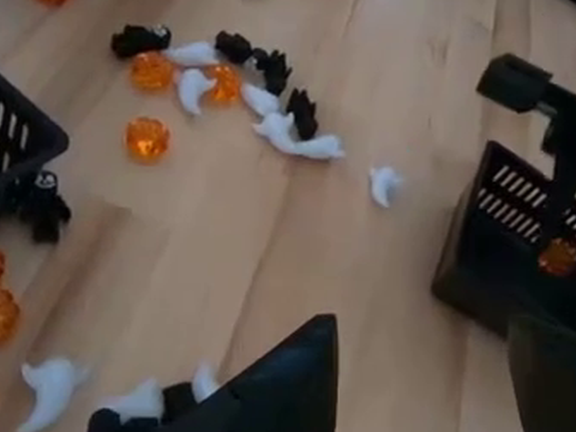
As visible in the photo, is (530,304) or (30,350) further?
(530,304)

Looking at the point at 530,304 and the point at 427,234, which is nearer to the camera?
the point at 530,304

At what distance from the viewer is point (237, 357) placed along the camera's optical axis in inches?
11.10

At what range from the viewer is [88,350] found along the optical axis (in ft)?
0.859

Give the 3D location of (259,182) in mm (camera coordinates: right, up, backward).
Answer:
(-15, 20, -343)

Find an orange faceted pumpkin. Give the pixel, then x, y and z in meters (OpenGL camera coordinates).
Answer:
(561, 256), at (0.172, -0.025, -0.327)

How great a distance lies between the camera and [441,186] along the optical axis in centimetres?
40.0

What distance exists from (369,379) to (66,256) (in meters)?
0.165

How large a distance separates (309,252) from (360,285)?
36 millimetres

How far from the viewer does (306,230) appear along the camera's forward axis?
1.105ft

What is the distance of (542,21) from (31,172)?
56.1cm

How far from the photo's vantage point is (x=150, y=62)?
354 mm

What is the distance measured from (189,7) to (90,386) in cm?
25.9

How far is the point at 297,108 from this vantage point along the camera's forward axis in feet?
1.231

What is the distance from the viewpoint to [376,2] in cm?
48.6

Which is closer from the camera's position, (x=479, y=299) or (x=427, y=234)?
(x=479, y=299)

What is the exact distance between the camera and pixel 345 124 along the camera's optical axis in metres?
0.395

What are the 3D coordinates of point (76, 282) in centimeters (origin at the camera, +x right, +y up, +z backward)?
(-9.7, -3.1, -27.6)
